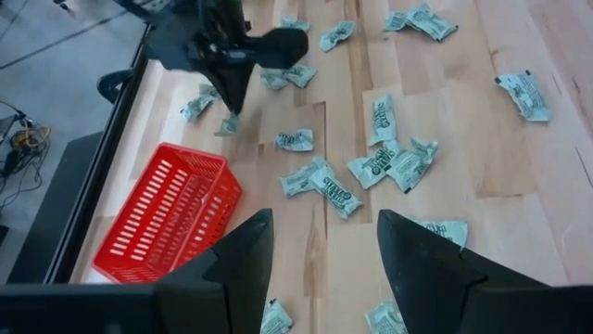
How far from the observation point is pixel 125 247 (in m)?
0.335

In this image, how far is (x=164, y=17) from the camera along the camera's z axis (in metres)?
0.288

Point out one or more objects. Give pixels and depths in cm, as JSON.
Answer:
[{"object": "basket", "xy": [163, 223], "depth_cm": 36.6}]

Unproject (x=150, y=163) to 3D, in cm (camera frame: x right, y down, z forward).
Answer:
(-17.2, -0.7, 34.6)

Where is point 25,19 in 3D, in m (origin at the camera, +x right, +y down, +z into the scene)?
(-3.486, -1.905, 3.796)

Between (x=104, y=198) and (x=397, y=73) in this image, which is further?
(x=104, y=198)

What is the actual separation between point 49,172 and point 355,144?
8.392 ft

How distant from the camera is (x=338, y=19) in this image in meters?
0.414

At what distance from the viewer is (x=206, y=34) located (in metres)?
0.271

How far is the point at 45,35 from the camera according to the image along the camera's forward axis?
3331 millimetres

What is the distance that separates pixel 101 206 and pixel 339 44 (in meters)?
0.408

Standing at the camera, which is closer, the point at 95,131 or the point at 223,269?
the point at 223,269

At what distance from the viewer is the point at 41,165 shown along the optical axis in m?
2.187

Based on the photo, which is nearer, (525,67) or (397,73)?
(525,67)

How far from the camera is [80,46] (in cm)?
287.5

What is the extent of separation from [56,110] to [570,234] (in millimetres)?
3210

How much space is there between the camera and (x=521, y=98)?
0.261m

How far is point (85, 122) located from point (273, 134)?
2.432 metres
